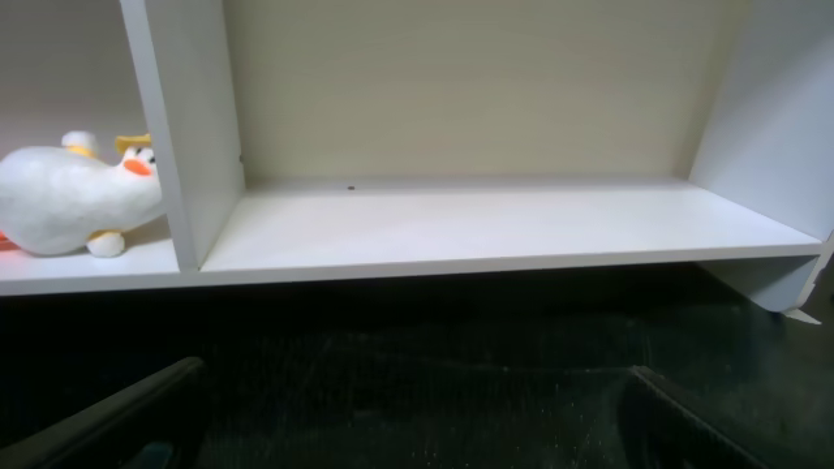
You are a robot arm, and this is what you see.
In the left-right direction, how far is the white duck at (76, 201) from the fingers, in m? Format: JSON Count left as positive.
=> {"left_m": 0.230}
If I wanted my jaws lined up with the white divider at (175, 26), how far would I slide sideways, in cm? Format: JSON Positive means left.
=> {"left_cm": 15.8}
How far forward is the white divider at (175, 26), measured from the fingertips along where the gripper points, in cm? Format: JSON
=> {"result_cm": 22.7}
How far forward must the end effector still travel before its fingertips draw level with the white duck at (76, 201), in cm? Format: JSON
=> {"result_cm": 18.3}
